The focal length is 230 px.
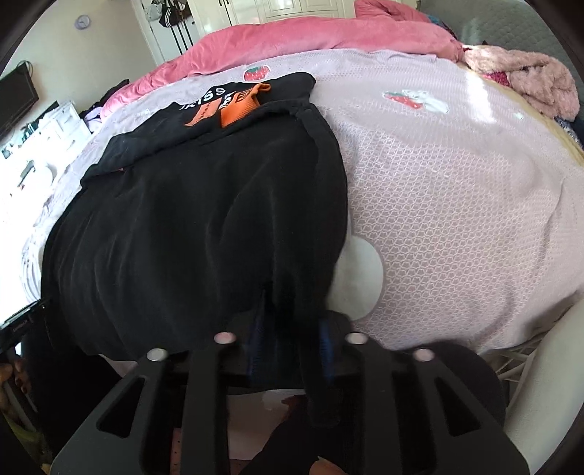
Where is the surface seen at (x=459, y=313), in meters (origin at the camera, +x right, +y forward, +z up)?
(0.097, 0.096, -0.042)

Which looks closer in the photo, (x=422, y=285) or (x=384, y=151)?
(x=422, y=285)

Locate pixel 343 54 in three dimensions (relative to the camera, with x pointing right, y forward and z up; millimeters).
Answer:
(124, 374, 426)

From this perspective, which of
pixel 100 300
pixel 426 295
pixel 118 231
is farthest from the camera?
pixel 118 231

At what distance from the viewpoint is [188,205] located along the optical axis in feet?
0.499

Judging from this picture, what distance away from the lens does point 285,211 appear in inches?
4.93

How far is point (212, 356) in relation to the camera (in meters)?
0.066

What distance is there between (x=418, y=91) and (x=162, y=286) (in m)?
0.393

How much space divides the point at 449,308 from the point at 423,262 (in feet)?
0.105

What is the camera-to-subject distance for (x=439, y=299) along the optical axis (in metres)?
0.103

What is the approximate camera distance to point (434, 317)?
101 mm

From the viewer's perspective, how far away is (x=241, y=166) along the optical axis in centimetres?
16.1

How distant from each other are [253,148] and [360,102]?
156 millimetres

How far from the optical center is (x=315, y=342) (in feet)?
0.325

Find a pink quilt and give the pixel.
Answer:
[292,40]

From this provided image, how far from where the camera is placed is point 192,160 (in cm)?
18.9

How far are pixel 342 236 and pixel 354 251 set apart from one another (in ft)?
0.036

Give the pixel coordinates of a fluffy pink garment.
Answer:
(529, 80)

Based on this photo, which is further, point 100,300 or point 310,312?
point 100,300
